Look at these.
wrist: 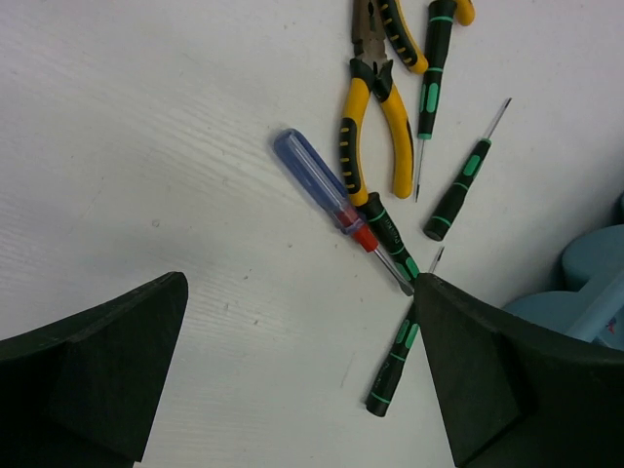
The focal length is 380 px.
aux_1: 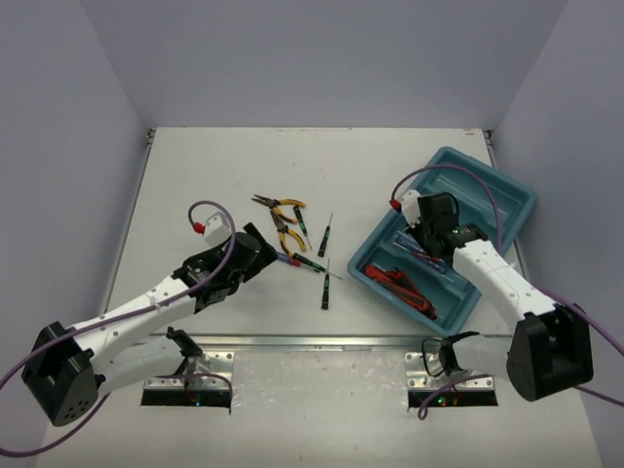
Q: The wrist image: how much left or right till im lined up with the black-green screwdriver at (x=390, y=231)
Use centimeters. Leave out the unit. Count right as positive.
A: +6.1
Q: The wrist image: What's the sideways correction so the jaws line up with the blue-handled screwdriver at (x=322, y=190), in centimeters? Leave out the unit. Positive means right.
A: +1.1
